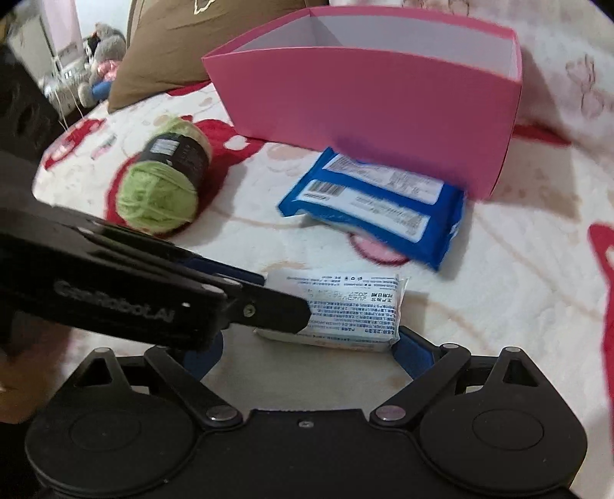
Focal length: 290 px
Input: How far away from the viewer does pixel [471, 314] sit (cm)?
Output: About 14.7 centimetres.
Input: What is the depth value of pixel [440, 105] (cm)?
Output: About 14.9 centimetres.
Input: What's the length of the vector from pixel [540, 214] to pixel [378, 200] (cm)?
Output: About 14.1 centimetres.
